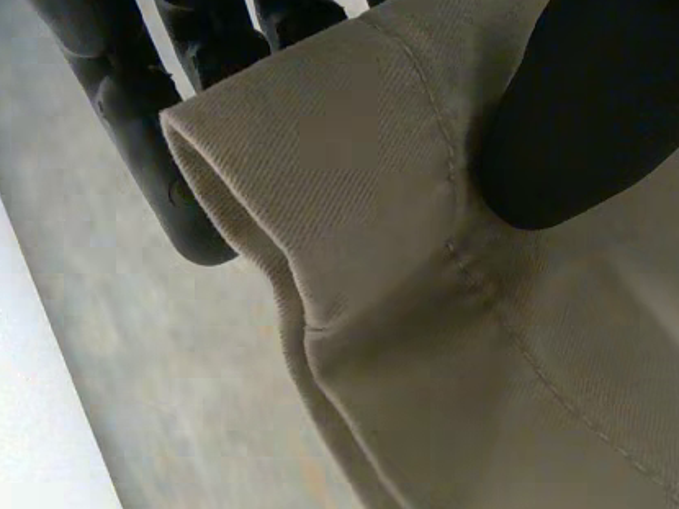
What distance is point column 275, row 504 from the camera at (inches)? I'd say 30.4 in.
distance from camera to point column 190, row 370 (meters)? 0.844 m from the camera.
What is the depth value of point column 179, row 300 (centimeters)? 87.1 cm.
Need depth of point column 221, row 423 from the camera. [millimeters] I'd estimate 816 mm.
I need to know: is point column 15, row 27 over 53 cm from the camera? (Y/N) Y
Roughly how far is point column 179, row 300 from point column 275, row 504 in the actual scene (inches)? My estimate is 11.5 in.
